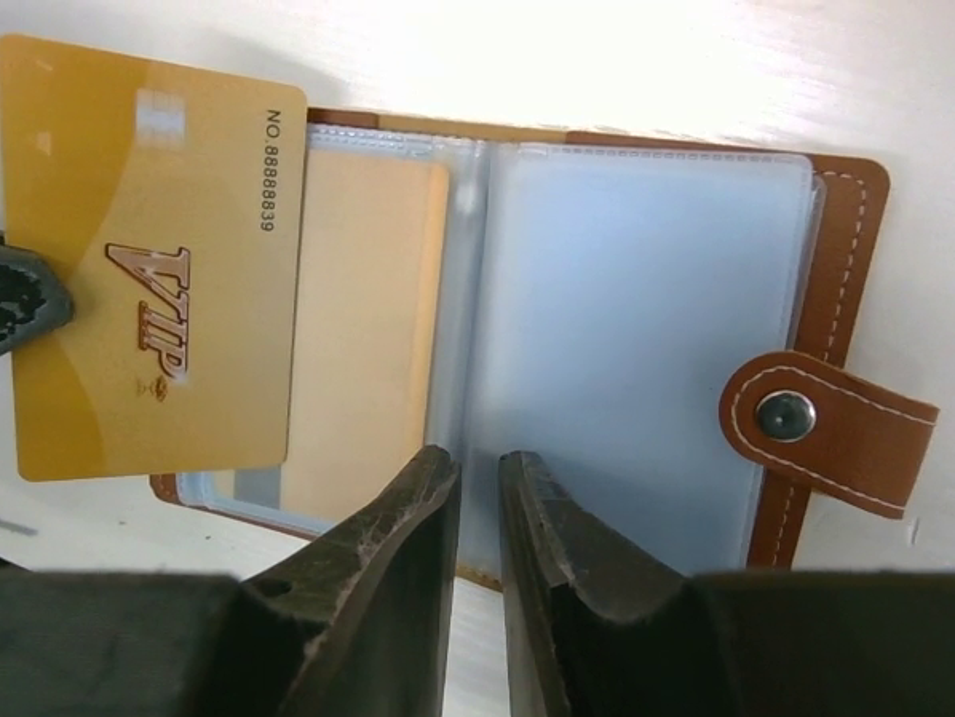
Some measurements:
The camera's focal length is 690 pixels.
What's the physical length of the thin tan-gold card near (154, 147) (centimetres)?
8.5 cm.

How much distance separates the camera from the thin tan-gold card near (154, 147) (centimetres)?
13.4 cm.

